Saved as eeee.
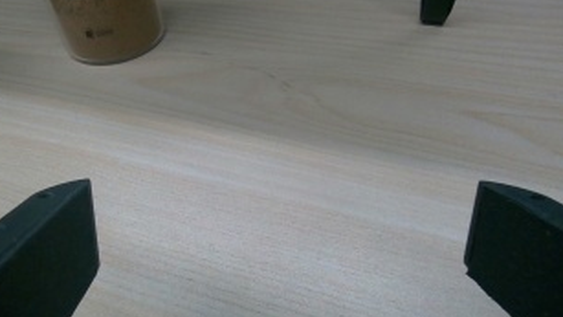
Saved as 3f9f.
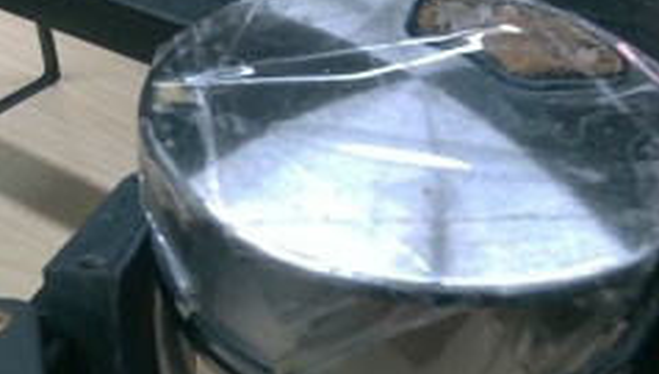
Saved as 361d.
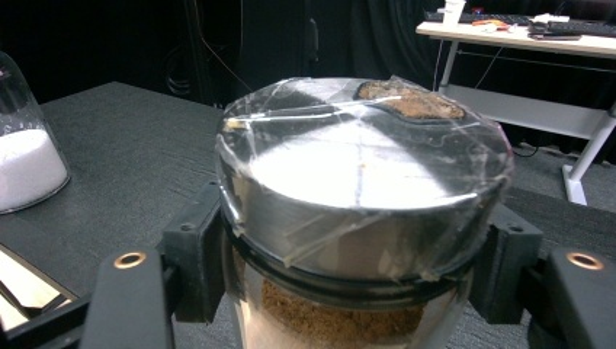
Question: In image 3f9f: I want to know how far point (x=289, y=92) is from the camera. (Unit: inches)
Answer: 2.8 inches

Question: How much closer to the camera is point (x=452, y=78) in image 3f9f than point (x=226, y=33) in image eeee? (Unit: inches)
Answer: 11.6 inches

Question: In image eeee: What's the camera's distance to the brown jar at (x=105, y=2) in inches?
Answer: 12.0 inches

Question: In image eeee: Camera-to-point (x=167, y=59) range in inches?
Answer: 13.3 inches

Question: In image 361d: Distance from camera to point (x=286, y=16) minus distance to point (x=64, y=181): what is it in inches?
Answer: 49.2 inches

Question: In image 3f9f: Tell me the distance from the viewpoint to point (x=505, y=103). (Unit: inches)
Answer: 2.8 inches

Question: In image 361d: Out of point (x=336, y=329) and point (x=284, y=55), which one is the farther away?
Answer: point (x=284, y=55)

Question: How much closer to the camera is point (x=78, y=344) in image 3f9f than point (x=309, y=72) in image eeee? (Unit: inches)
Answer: 9.9 inches

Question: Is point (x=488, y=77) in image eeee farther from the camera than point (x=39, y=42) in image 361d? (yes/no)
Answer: no

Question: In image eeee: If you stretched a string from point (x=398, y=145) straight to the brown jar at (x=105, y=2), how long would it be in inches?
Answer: 9.7 inches

